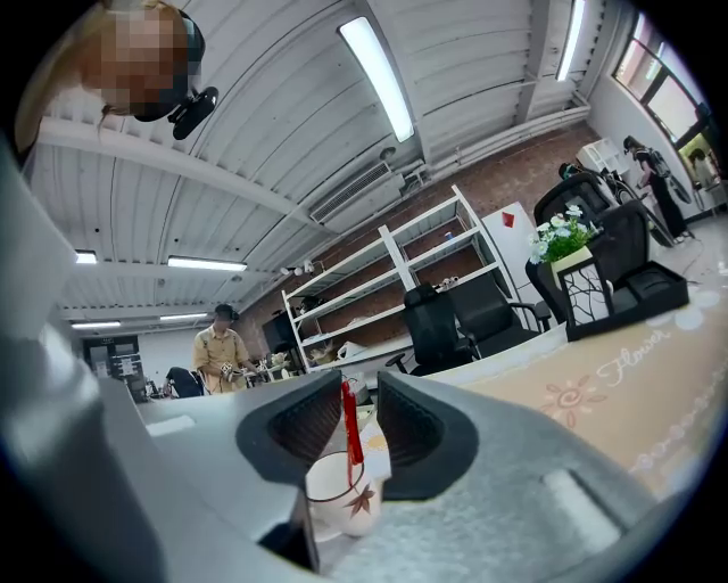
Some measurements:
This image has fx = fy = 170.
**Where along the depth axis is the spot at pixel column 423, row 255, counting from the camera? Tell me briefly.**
Estimated at 1.88 m.

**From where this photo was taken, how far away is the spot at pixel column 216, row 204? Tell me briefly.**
Approximately 1.65 m.

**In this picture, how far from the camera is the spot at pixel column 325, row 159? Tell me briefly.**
The depth is 1.79 m.

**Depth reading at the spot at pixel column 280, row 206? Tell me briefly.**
Its depth is about 1.98 m.

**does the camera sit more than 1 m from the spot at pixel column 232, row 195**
yep

